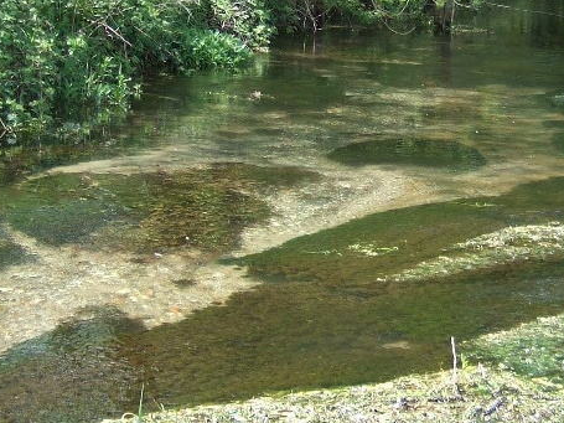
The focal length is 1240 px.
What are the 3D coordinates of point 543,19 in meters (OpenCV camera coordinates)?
(5.33, -3.92, 25.23)

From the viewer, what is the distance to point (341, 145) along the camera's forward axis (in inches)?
471

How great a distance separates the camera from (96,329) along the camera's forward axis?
6651 millimetres

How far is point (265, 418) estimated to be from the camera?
5.42 m

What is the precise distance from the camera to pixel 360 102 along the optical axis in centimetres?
1454

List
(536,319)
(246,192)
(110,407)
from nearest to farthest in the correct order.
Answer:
(110,407)
(536,319)
(246,192)

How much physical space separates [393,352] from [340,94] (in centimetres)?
888

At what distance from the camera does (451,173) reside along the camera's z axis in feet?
35.6

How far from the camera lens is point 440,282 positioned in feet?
25.1

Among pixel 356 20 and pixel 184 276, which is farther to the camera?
pixel 356 20

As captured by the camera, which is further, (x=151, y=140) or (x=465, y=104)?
(x=465, y=104)

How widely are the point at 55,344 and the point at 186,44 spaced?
10.7m

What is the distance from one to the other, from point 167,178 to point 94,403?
477 centimetres

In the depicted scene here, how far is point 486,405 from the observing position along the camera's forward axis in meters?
5.56

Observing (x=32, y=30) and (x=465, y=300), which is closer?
(x=465, y=300)

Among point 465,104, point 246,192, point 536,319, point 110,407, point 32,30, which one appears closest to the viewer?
point 110,407

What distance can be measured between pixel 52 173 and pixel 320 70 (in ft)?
24.6

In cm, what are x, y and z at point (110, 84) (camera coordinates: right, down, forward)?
(-189, -139, 1360)

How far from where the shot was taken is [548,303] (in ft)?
23.8

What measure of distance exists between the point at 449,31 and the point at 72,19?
33.9ft

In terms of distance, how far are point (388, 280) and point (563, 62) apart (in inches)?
474

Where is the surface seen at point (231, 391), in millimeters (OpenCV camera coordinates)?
(-237, 832, 5834)

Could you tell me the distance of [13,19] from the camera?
439 inches
